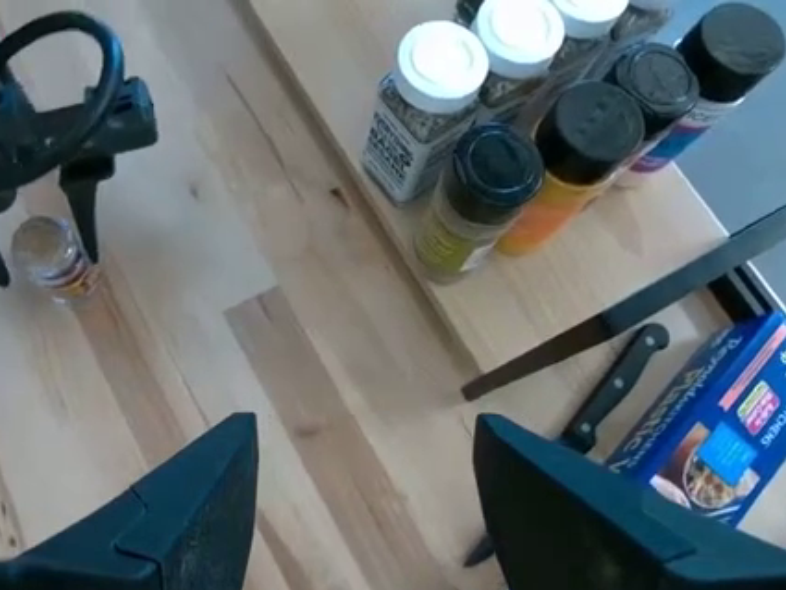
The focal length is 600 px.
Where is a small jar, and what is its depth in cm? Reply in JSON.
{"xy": [492, 176], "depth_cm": 27.5}
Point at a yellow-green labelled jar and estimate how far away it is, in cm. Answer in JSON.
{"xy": [590, 128], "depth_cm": 27.8}
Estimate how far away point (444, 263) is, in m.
0.332
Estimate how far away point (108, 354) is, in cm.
39.6
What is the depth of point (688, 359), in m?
0.414
